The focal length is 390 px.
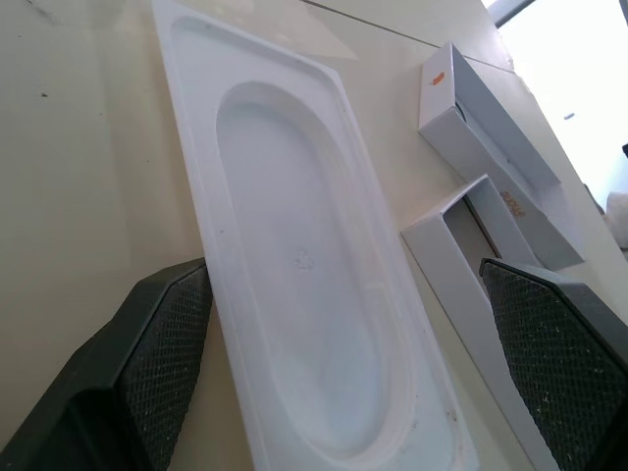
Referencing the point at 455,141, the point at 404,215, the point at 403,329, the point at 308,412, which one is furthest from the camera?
the point at 455,141

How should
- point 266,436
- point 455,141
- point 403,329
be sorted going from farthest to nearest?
point 455,141
point 403,329
point 266,436

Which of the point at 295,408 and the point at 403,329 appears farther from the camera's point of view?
the point at 403,329

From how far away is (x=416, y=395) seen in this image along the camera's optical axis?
0.133 meters

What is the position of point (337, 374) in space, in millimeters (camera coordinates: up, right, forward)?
(-42, 7, 118)

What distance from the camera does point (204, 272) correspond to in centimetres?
9.3

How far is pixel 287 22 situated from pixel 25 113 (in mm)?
138

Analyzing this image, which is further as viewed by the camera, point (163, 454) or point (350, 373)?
point (350, 373)

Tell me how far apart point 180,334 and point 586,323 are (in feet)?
0.238

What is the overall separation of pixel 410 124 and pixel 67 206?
0.212 metres

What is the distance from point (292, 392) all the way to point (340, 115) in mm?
119

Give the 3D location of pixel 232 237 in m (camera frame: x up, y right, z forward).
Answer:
(0.000, -0.022, 0.102)

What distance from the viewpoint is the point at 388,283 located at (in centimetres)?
14.9

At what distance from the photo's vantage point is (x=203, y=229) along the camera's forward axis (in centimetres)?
9.8

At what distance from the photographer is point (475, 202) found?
0.836 feet

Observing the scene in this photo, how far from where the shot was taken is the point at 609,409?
0.191 ft

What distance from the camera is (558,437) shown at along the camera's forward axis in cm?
6.8

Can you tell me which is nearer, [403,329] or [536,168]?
[403,329]

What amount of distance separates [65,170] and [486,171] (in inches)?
9.82

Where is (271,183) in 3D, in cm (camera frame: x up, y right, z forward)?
(1.8, -1.5, 13.2)

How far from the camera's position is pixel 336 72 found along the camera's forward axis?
0.187 meters

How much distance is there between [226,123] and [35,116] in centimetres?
5.3

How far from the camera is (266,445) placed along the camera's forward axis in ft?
0.273
